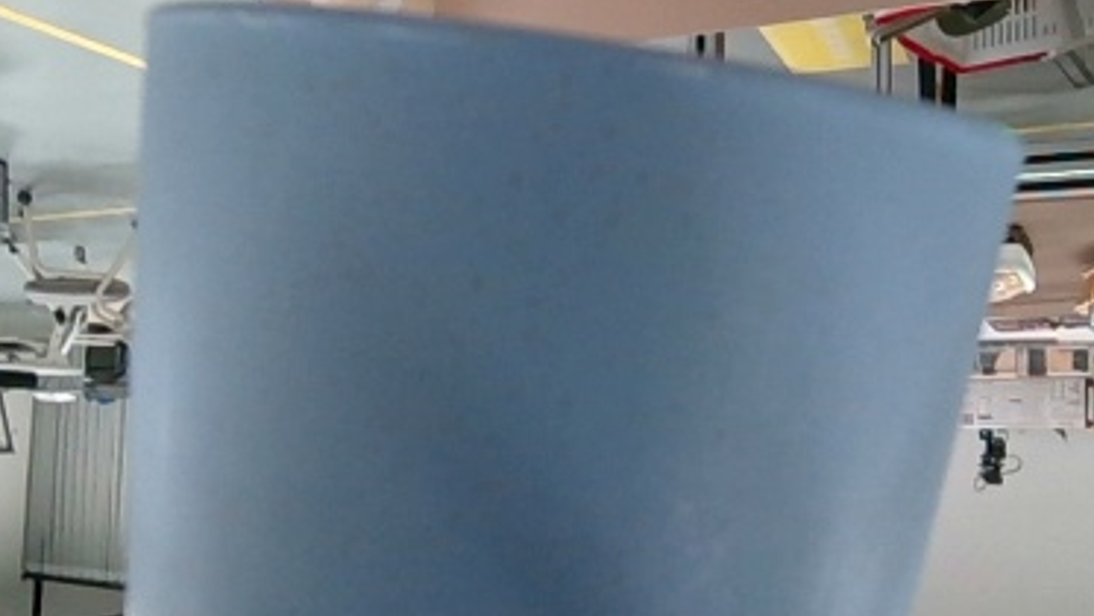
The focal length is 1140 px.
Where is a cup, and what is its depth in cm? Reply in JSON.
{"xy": [555, 347], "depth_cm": 7.9}
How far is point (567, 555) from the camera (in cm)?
8.4
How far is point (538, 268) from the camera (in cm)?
7.8
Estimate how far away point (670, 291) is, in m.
0.079
